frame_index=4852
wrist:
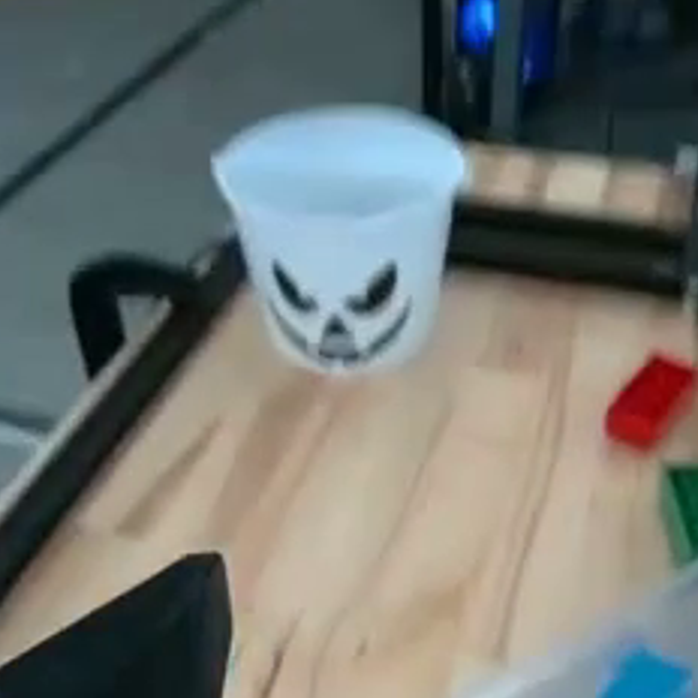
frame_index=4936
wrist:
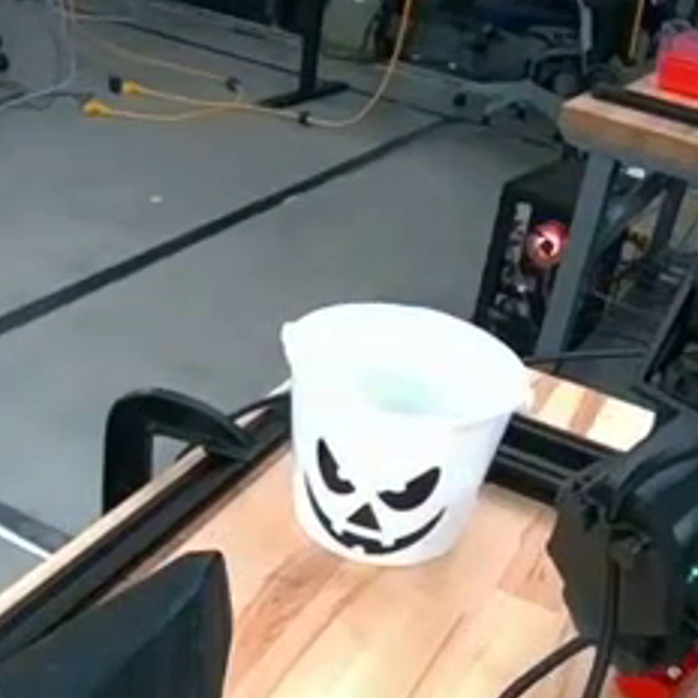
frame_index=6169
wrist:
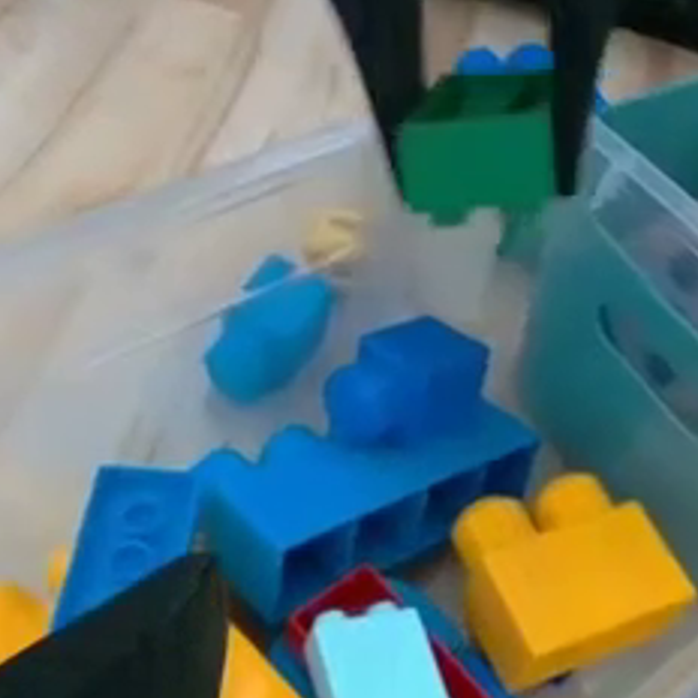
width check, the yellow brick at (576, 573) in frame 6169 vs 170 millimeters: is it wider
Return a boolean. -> False
